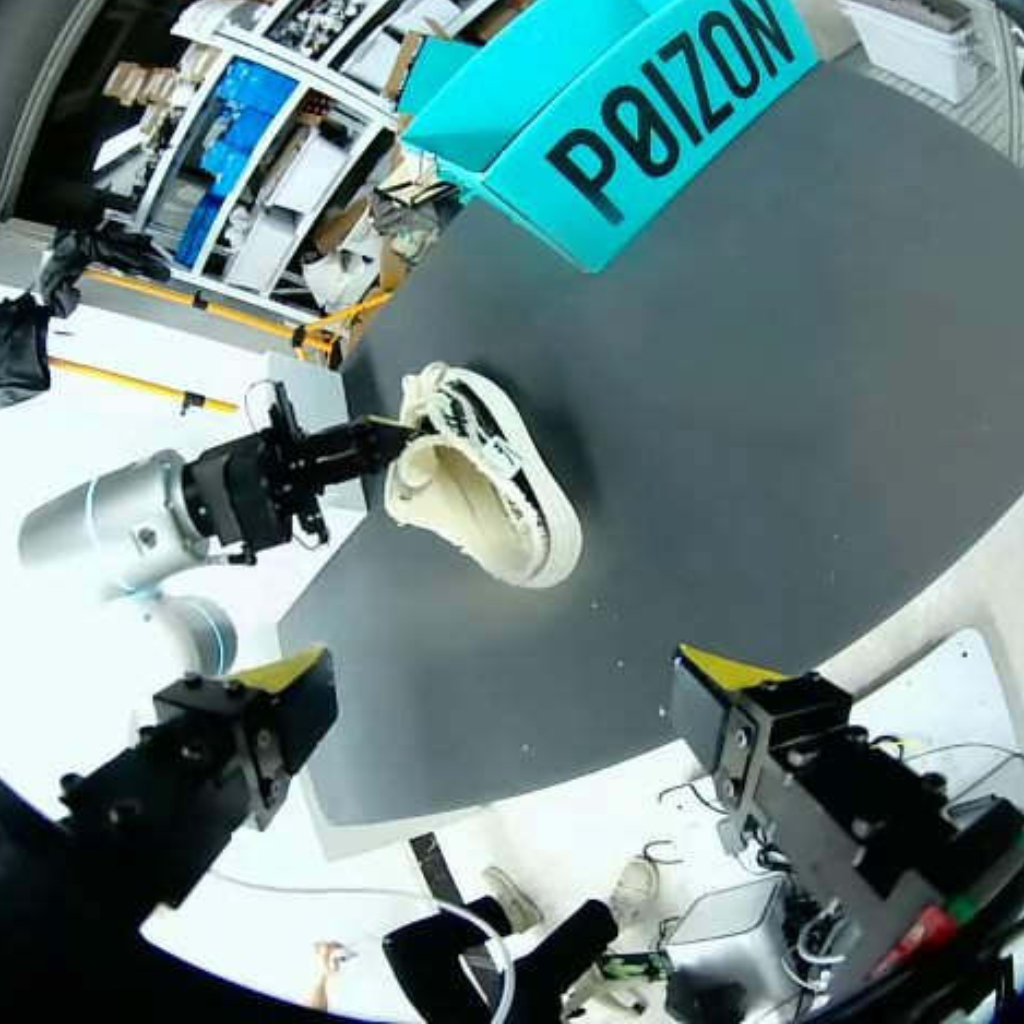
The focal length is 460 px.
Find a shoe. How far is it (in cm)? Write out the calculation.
Position in the image: (470, 483)
Opposite edges: (449, 543), (520, 417)
Apparent span = √((520 - 449)² + (543 - 417)²) = 145 px
True span ≈ 12.9 cm
Distance from the camera = focal length · true span / apparent span = 460 · 12.9 / 145 = 40.9 cm
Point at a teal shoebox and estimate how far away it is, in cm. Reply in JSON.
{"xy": [529, 129], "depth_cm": 25.7}
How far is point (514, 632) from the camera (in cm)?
39.1
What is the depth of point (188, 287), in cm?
176.5
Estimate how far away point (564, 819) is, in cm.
110.0
